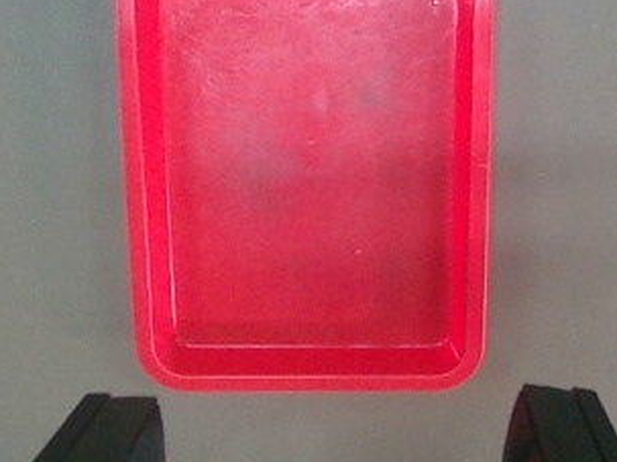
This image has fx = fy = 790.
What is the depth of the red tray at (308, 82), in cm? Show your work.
Real size ≈ 26.2 cm
Opposite edges: (127, 166), (487, 166)
Size in the image = 487 - 127 = 360 px
Distance from the camera = focal length * real size / size in the image = 790 * 26.2 / 360 = 57.5 cm
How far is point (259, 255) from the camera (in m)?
0.612
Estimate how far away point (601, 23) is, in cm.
58.4
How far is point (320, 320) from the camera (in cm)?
62.3
